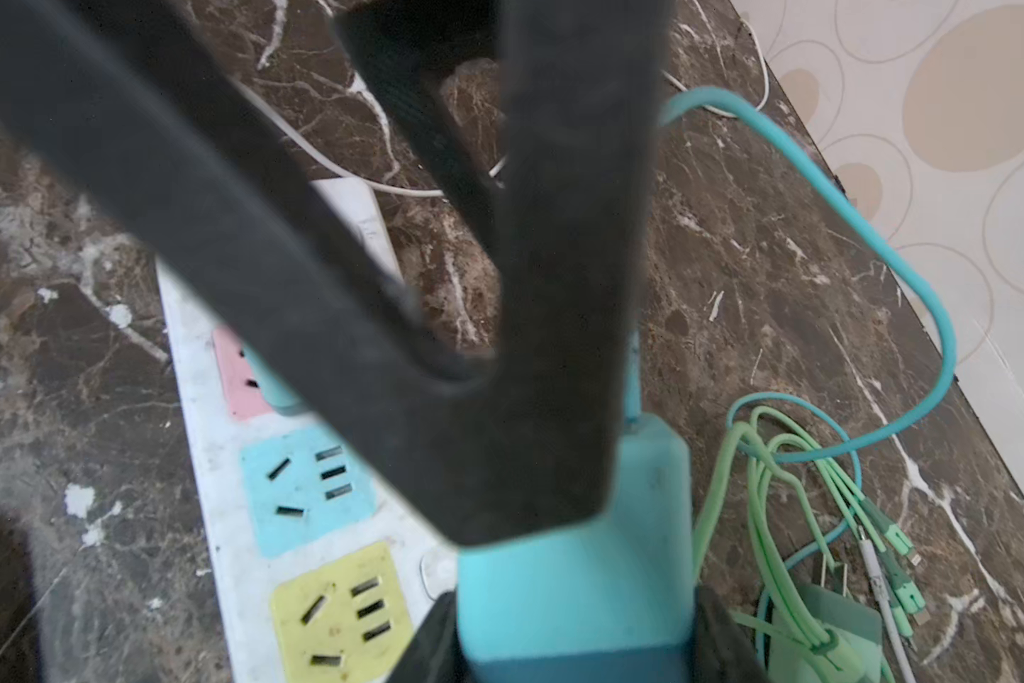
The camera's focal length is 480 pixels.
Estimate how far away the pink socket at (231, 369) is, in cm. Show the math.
Real size ≈ 3.1 cm
Edge pixels: (214, 330), (253, 416)
Apparent size = √((253 − 214)² + (416 − 330)²) = 94 px
Depth = focal length × real size / apparent size = 480 × 3.1 / 94 = 15.8 cm
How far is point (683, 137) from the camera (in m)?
0.357
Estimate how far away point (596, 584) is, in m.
0.077
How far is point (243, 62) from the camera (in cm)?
24.5
